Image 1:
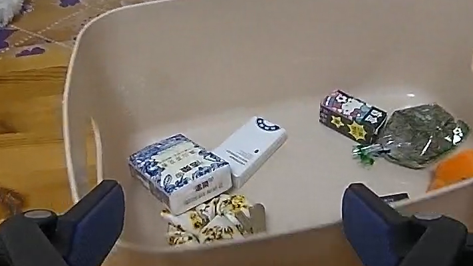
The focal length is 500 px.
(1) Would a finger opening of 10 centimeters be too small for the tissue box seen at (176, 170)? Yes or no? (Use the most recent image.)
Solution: No.
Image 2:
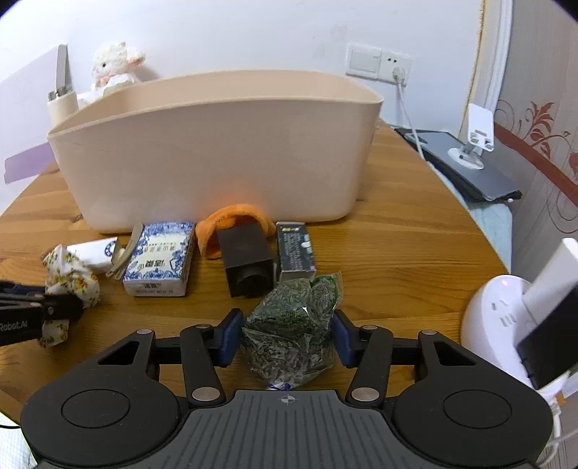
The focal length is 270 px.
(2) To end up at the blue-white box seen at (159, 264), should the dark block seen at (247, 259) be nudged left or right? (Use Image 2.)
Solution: Left.
